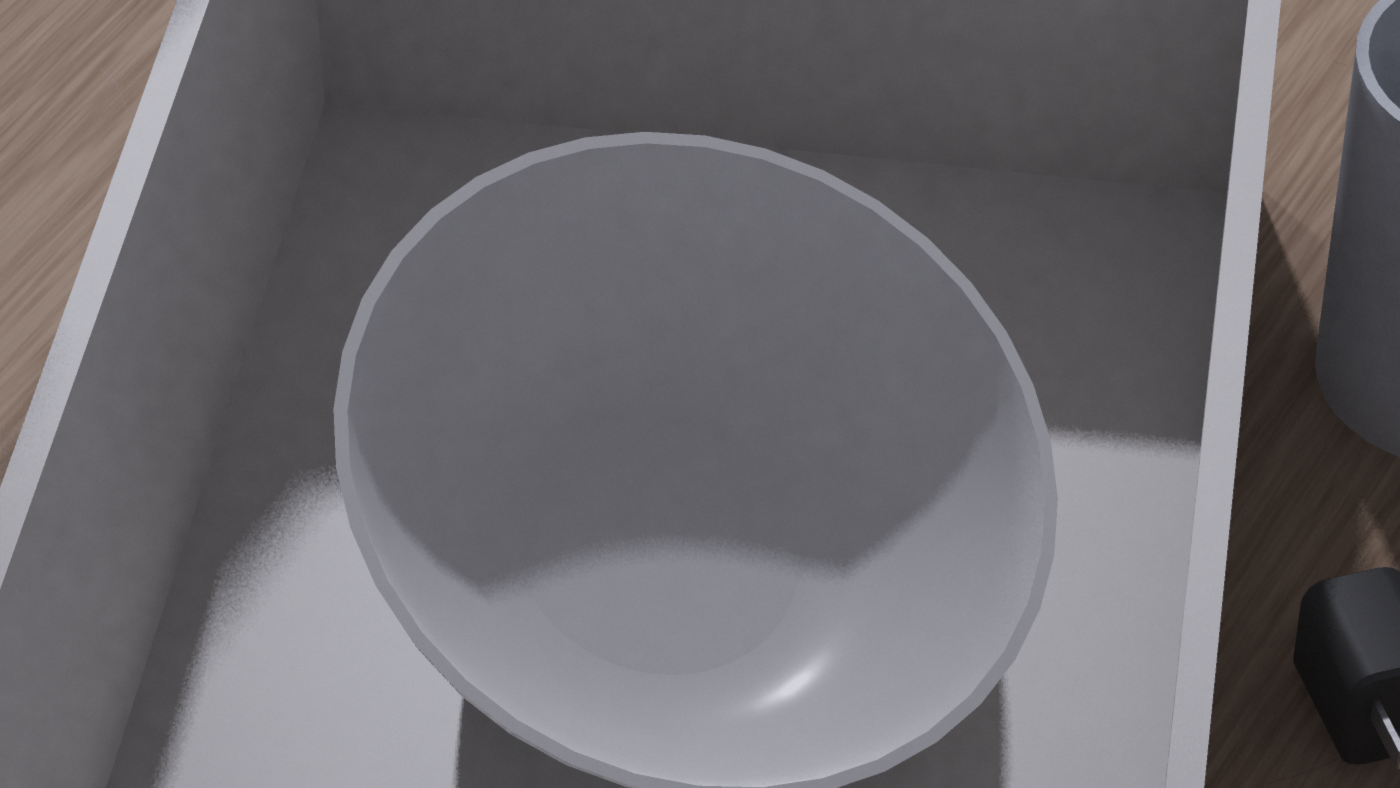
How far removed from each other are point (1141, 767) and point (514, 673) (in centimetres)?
16.7

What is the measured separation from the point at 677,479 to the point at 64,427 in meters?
0.139

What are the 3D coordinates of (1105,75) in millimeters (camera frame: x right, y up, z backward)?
(106, 83, -1175)

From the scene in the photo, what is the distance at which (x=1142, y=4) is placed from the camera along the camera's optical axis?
115.6cm

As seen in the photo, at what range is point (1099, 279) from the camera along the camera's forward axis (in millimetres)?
1174

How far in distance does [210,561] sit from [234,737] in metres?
0.057

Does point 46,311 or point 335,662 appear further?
point 46,311

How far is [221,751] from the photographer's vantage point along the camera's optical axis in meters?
1.062

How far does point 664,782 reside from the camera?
3.067 feet

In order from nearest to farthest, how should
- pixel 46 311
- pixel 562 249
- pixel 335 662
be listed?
pixel 562 249 < pixel 335 662 < pixel 46 311

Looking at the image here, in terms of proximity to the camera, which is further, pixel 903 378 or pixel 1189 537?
pixel 1189 537

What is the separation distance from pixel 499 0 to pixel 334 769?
9.22 inches

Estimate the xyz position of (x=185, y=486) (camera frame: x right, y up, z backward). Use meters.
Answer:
(-0.126, -0.023, -1.104)

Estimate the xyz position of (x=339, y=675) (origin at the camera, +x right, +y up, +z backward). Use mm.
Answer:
(-86, -67, -1079)

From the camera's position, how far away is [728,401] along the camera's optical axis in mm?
1029

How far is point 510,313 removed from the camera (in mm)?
1012

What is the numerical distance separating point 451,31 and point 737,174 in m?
0.204

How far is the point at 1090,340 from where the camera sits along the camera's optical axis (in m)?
1.158

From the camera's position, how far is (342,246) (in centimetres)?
118.4

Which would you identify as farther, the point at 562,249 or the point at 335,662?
the point at 335,662

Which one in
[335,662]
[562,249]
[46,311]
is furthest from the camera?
[46,311]

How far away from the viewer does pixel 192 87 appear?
41.98 inches

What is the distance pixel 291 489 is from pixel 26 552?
0.168 m
